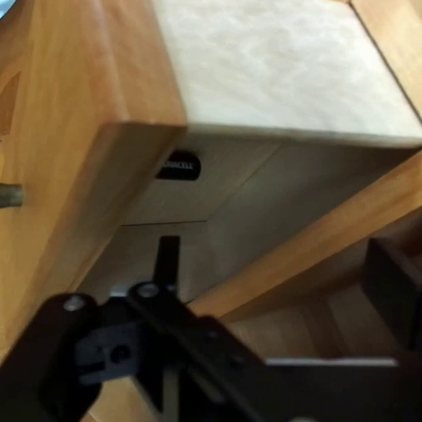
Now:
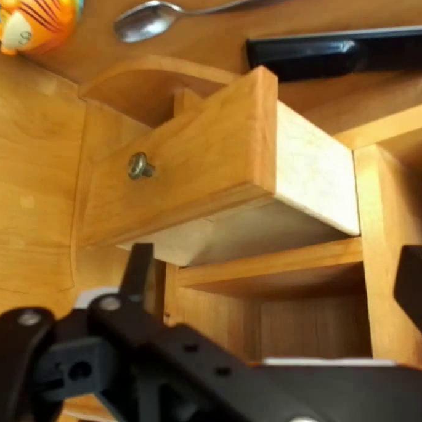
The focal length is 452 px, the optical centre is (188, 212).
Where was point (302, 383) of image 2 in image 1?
on the gripper
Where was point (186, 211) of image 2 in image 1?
[64, 241]
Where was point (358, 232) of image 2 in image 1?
out of view
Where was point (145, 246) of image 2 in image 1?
on the gripper
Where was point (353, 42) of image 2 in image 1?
out of view
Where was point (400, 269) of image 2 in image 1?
on the gripper
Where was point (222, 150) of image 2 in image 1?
[59, 87]
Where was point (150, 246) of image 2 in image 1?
on the gripper
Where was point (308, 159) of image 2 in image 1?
[264, 38]
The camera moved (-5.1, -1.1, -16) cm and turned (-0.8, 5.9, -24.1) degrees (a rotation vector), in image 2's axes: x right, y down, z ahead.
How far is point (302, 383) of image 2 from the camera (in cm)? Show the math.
Match in image 1: it moves with the camera, so can't triangulate
Depth ~ 8.9 cm
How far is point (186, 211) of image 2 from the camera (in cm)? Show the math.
Match in image 1: (64, 241)
Lens distortion: small
Without the rotation = (64, 241) rotated by (0.8, -5.9, 24.1) degrees = (14, 171)
Shift in x = 14 - 186 = -172 px
Pixels from centre = 14 - 188 = -174 px
Depth = (focal length * move right - pixels from centre * move ahead) / shift = (452 * (-5.1) - (-174) * (-16)) / (-172) = (-2305.2 - 2784) / (-172) = -5089.2 / (-172) = 29.6 cm
